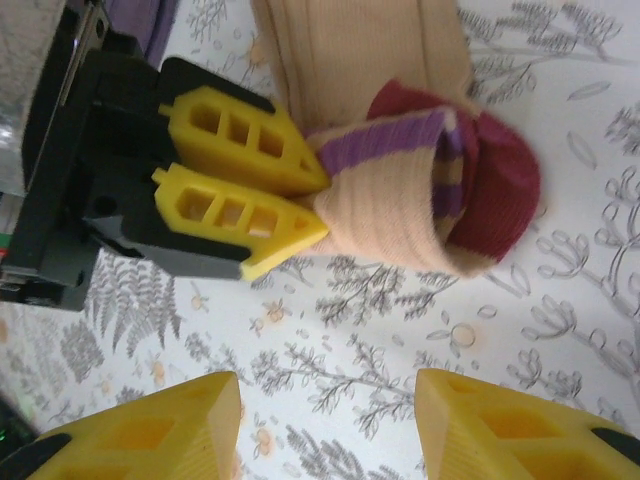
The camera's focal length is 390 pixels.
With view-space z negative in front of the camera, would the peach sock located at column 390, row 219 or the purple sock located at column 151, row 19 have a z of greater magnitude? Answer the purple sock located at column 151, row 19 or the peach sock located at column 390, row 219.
the purple sock

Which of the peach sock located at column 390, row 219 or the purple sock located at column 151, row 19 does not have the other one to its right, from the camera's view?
the peach sock

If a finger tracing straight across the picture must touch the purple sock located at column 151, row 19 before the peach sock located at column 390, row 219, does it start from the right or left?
left

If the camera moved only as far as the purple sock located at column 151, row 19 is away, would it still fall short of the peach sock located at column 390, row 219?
no

